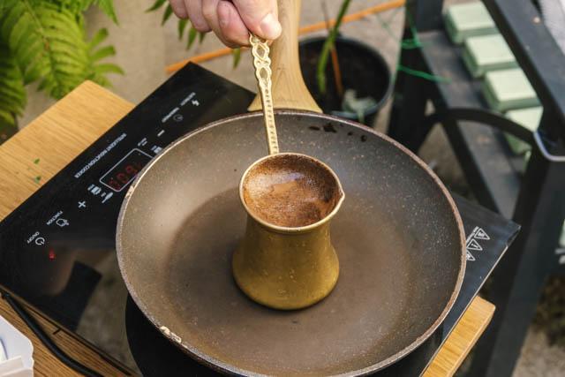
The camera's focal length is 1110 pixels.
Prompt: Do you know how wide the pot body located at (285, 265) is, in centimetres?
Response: It's about 8.0 cm across.

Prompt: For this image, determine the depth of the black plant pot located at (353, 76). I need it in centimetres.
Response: 148.2 cm or so.

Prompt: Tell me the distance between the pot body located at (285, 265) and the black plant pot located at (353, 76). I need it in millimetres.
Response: Roughly 688 mm in a straight line.

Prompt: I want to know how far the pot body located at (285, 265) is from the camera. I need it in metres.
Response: It's 0.832 m away.

